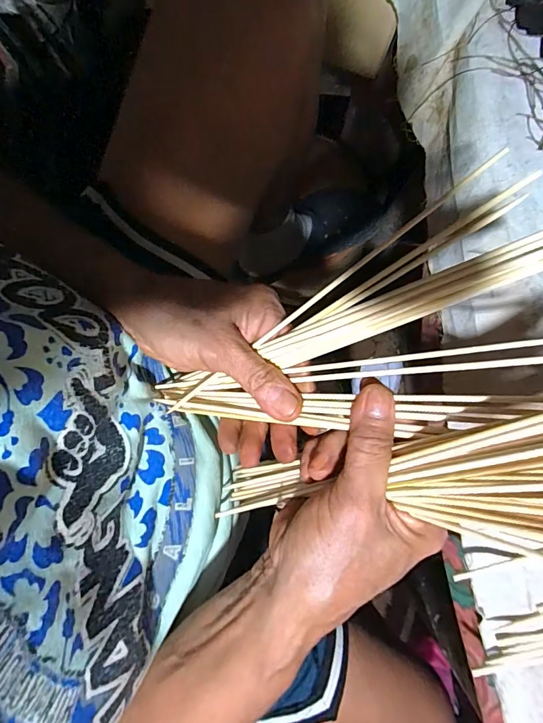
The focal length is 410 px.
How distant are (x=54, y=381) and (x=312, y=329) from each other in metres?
0.13

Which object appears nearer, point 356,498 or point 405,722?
point 356,498

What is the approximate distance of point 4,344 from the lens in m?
0.18

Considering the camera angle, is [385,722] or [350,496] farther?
[385,722]

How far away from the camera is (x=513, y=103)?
0.25 m

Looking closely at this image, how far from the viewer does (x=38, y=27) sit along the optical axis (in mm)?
685

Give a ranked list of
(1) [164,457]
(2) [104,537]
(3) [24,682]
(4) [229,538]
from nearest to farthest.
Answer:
(3) [24,682] → (2) [104,537] → (1) [164,457] → (4) [229,538]

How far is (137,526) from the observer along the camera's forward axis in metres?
0.27

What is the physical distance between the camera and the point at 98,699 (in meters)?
0.23

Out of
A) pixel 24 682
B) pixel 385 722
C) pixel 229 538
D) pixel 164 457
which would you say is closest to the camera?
pixel 24 682

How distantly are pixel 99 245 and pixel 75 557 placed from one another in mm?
177

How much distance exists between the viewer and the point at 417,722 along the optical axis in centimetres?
46.4

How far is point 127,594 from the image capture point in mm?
256

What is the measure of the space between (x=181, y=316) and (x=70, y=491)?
10.7 cm

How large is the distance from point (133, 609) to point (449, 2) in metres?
0.46

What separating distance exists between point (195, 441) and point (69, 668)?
128 millimetres

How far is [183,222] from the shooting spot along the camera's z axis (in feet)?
0.99

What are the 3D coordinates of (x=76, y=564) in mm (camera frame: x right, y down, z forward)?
(-94, 92, 223)

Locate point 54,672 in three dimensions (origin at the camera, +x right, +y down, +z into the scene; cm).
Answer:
(-9.3, 12.7, 20.8)

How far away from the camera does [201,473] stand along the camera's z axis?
1.006ft

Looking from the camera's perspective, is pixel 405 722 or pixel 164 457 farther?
pixel 405 722

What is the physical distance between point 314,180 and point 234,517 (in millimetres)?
540

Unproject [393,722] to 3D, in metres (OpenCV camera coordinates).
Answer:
(0.116, 0.324, 0.453)
